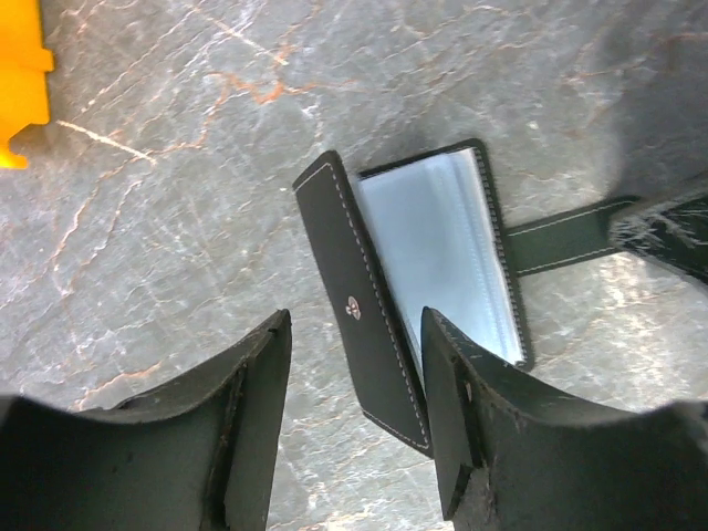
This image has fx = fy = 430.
The photo places the point at 639,360 at a depth of 18.1 cm.
The point at 267,465 has a depth from the camera of 10.5 cm.
The depth at the point at 107,300 is 25.7 cm.
The point at 691,263 sits 14.2 cm from the camera.
The point at 160,281 sits 24.3 cm from the camera.
From the lens, the point at 413,185 is about 18.2 cm away.
